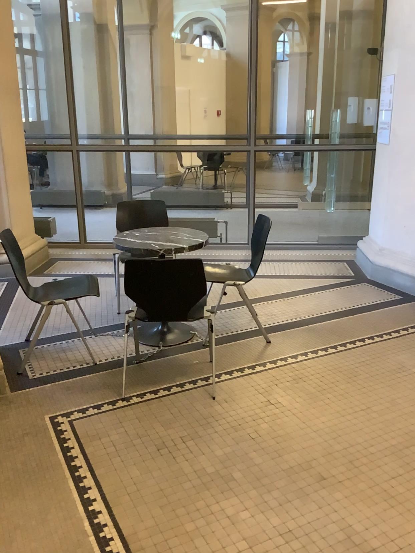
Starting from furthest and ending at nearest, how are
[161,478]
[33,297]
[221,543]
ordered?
[33,297] > [161,478] > [221,543]

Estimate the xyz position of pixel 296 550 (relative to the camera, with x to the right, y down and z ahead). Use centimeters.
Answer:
(32, 99, 194)

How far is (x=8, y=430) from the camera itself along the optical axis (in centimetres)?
268

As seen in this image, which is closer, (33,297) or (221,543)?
(221,543)

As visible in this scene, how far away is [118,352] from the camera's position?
138 inches

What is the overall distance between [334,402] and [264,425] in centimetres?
45

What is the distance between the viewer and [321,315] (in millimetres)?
4092

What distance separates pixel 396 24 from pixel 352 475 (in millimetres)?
3591

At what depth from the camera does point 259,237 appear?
141 inches

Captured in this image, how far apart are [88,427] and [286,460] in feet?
3.27

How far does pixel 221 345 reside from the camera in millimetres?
3618

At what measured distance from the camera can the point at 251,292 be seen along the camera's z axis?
460 centimetres

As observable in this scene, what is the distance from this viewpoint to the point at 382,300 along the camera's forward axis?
4395 mm

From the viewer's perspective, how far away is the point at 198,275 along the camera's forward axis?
2842mm

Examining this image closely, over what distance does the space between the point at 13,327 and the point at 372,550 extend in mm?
2849

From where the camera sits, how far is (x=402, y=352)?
3.47 m

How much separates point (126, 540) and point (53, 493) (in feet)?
1.38

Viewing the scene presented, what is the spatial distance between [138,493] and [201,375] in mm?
1062

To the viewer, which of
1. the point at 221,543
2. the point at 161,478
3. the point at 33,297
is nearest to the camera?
the point at 221,543

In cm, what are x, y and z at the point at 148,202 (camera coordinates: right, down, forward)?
(-50, -63, 453)

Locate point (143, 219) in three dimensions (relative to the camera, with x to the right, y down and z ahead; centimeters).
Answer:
(-53, -47, 443)
